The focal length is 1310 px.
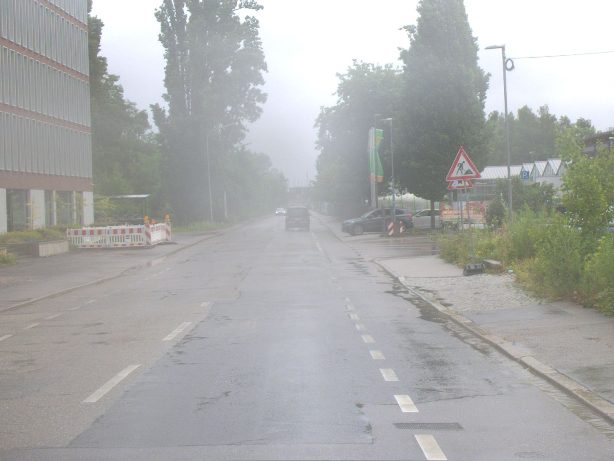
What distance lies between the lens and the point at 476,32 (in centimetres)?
7253

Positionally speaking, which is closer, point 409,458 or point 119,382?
point 409,458

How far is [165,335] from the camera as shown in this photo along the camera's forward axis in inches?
715

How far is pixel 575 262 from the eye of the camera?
70.7ft

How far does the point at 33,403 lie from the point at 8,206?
182 feet

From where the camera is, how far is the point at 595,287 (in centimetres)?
2019

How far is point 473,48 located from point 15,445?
64791 millimetres

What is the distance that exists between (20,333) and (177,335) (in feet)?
10.6

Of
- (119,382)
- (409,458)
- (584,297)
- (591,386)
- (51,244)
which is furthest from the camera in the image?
(51,244)

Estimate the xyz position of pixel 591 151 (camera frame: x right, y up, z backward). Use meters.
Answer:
(5.03, 1.38, -23.16)

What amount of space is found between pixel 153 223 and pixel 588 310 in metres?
53.1

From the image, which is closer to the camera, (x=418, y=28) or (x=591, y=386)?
(x=591, y=386)

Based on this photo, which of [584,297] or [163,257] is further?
[163,257]

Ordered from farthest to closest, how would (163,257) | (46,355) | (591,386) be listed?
1. (163,257)
2. (46,355)
3. (591,386)

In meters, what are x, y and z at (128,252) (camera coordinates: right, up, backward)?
(-8.70, -1.08, -64.24)

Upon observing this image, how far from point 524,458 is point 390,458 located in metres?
0.89

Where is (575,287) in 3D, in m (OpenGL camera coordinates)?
(4.38, -0.93, -21.43)

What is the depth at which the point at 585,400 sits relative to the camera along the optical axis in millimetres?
11133

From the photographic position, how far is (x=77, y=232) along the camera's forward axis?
228 feet

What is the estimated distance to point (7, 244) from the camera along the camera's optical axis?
186 feet

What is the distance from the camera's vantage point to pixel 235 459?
8.60 metres

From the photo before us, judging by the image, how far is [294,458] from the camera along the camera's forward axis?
8478mm

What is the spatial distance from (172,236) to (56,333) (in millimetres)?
49117
